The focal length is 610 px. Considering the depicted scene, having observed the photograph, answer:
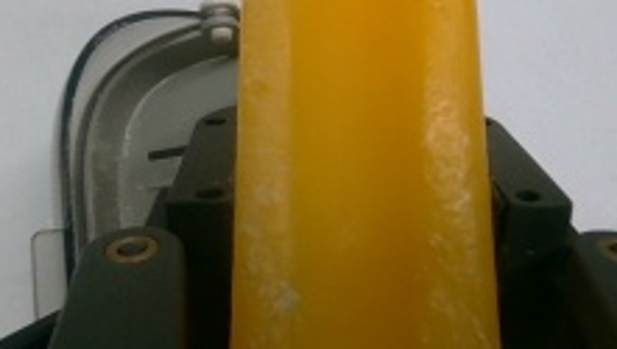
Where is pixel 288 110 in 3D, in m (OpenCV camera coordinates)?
(-0.002, -0.008, 0.076)

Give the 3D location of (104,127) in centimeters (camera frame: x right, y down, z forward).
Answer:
(-5.1, -1.2, 15.1)

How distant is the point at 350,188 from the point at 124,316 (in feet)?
0.098

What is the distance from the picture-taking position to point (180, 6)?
19.6 centimetres

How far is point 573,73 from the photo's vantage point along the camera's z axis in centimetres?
21.8

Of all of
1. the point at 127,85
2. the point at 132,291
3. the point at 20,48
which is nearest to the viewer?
the point at 132,291

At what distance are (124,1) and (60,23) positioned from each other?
0.021 m

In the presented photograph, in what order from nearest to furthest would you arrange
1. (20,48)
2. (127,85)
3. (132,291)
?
(132,291) < (127,85) < (20,48)

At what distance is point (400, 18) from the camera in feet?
0.256

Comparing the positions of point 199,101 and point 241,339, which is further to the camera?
point 199,101

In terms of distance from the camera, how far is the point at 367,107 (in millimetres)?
76

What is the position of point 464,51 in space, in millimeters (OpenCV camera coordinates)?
(20, -16, 78)

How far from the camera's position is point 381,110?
0.249 ft

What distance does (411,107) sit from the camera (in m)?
0.076

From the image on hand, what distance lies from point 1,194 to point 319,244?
0.135 m

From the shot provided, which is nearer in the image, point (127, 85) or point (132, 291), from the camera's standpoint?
point (132, 291)

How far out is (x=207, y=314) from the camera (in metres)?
0.085

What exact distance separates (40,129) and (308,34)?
0.425 feet

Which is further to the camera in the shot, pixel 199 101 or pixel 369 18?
pixel 199 101

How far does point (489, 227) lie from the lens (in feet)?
0.248

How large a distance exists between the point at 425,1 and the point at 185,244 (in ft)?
0.150

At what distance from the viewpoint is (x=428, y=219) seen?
0.240ft
